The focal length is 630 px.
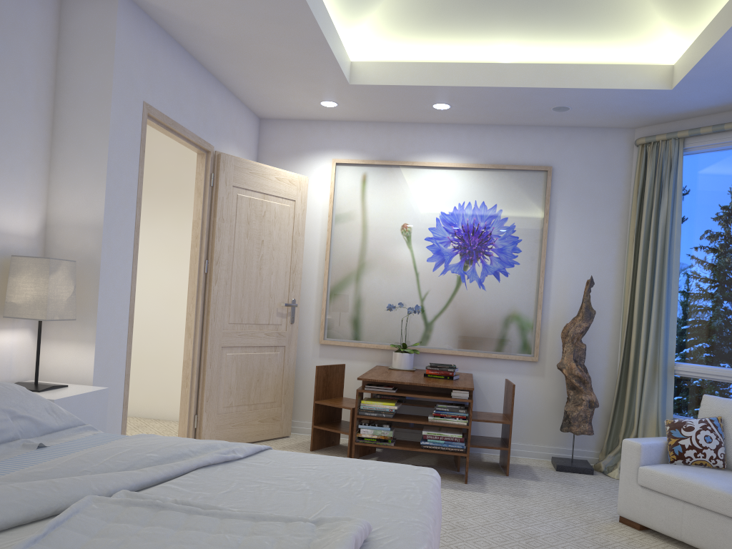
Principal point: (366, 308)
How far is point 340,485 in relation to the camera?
1.95m

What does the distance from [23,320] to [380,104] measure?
9.02ft

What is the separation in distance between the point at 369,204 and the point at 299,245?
643 millimetres

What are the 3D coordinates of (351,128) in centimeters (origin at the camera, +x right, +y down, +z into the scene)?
(-12, -142, 499)

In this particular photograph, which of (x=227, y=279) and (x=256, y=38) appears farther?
(x=227, y=279)

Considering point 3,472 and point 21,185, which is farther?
point 21,185

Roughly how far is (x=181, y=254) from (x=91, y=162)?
2.18m

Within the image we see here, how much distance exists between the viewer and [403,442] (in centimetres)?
416

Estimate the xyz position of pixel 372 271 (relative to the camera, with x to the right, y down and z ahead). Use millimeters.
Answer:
(53, -285, 4948)

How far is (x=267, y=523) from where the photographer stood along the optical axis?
4.84ft

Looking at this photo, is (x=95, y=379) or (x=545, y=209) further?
(x=545, y=209)

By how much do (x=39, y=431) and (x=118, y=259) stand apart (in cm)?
113

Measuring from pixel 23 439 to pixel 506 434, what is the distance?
3044 mm

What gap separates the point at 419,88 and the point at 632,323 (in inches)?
88.8

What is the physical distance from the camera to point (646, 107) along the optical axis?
4185 mm

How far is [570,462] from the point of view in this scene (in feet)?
14.8

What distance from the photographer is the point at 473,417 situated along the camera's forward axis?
429 cm

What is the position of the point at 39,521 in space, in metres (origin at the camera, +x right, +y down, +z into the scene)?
(-0.78, 0.51, 1.51)

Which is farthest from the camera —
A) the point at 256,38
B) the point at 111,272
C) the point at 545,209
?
the point at 545,209

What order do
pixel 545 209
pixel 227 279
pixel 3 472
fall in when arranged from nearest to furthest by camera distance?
pixel 3 472
pixel 227 279
pixel 545 209

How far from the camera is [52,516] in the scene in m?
1.55

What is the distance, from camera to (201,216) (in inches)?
165

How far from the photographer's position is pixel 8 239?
112 inches
